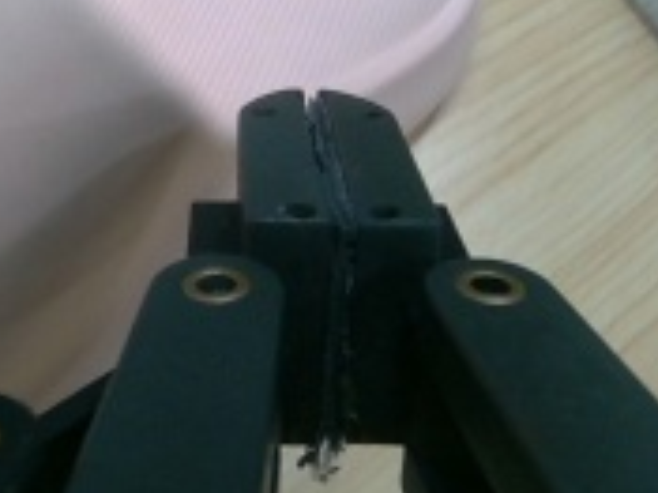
**Question:** How far away does point (197,299) sit from the point where this was shot? Round it.
**Answer:** I'd estimate 7 cm.

**Question:** Estimate the camera's range to point (535,118). Round it.
**Answer:** About 23 cm from the camera.

**Question:** Find the depth of point (611,144). Round it.
**Answer:** Approximately 23 cm.

**Question:** Between point (603,43) and point (212,348), what's closest to the camera?
**Answer:** That's point (212,348).

**Question:** Any idea how far point (419,374) is from point (603,43)? Round it.
**Answer:** Just about 20 cm.

**Question:** is point (9,457) further away than 4 cm from cam
**Answer:** yes

**Question:** How far is point (212,348) from point (9,457)? Round it.
**Answer:** I get 2 cm.

